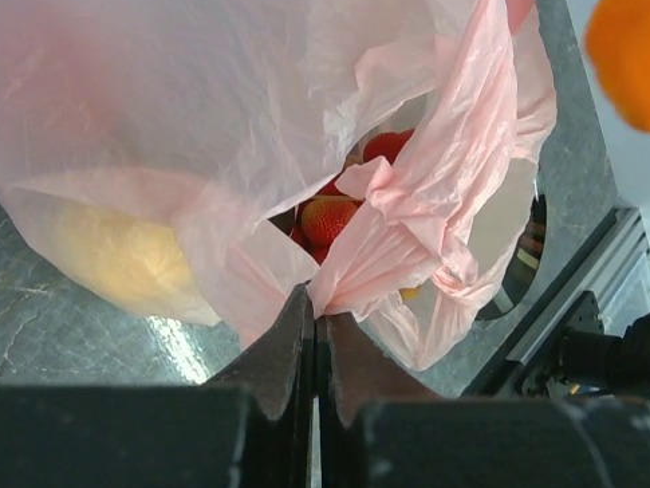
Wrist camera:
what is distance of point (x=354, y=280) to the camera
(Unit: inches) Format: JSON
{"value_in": 4.8}

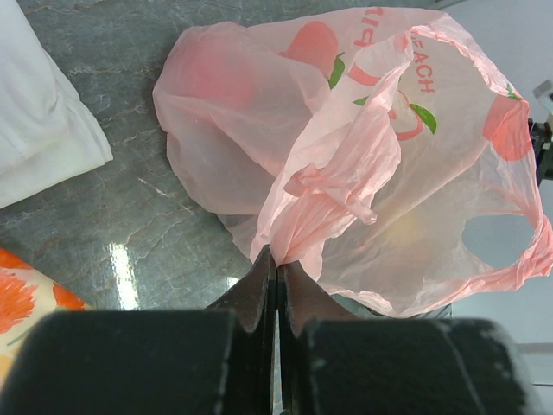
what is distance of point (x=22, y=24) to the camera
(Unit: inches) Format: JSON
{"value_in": 8.9}

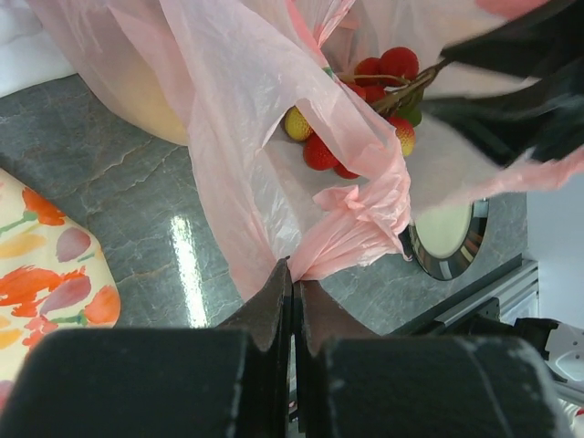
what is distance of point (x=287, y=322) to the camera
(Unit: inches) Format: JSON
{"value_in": 3.3}

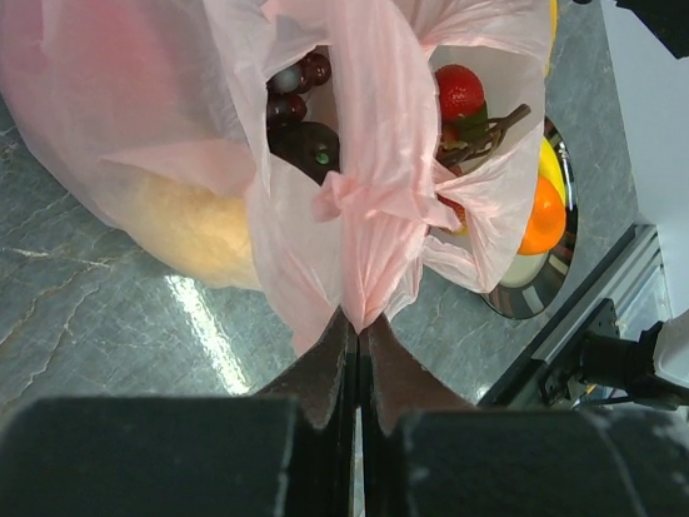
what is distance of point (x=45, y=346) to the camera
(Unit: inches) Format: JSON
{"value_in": 10.6}

